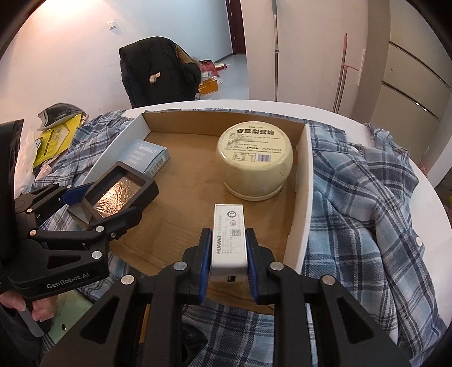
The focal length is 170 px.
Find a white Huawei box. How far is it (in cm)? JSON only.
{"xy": [228, 240], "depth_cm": 9.9}
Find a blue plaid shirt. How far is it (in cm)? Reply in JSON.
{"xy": [362, 203], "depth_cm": 12.9}
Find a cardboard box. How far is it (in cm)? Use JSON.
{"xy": [175, 121], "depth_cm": 22.9}
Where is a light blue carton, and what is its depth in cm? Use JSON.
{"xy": [147, 155], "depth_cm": 20.0}
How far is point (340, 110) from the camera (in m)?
1.109
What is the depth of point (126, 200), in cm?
15.3
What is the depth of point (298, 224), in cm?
12.7
